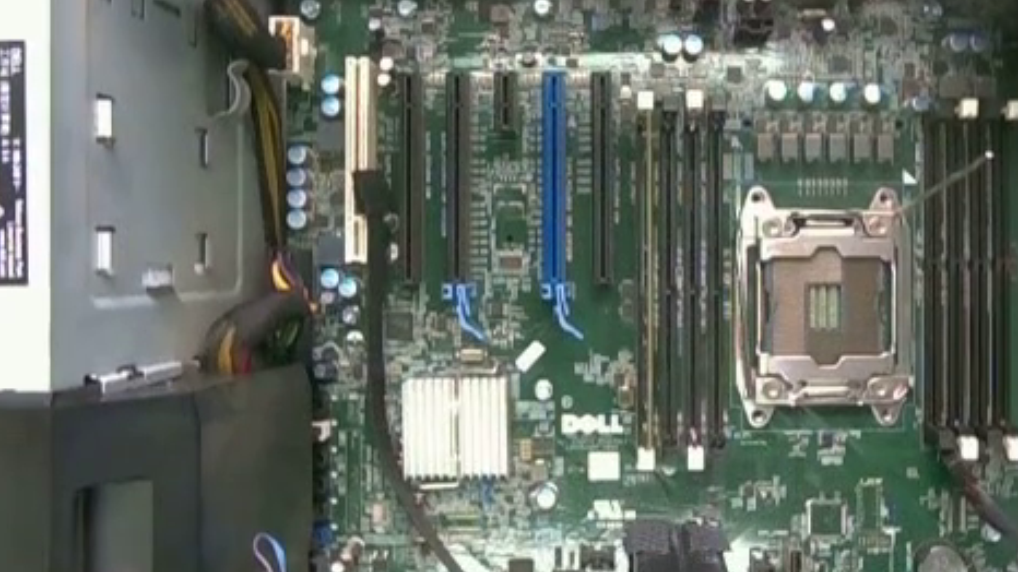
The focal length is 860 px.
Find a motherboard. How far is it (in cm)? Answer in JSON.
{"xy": [711, 221], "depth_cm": 37.0}
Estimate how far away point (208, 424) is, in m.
0.260
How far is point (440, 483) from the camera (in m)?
0.362
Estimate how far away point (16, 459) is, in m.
0.218
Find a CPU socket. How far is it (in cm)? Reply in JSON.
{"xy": [822, 304], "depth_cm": 37.0}
